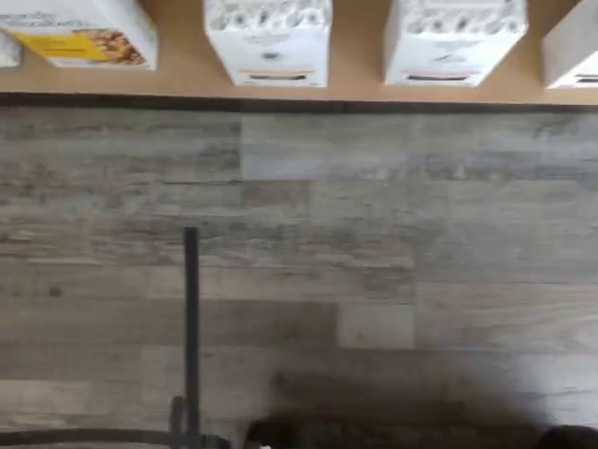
Can you estimate how far the surface at (75, 346) is from the surface at (523, 39)? (in cm)
73.6

distance camera the surface at (305, 271)
(in cm)
79.6

camera to the surface at (537, 67) distance pls
(in cm)
72.5

Work out how far the surface at (502, 114) is from the camera's viewpoint. (in cm)
79.4

From this vantage point, how far off is the surface at (523, 39)? (in cm)
72.6

What's the depth of the surface at (75, 346) in this frame? (in cm)
80.7

I'd like the distance from the camera to the surface at (313, 115). (in cm)
80.5

The surface at (187, 433) closer than 34 centimetres to the lens? Answer yes or no.
No.

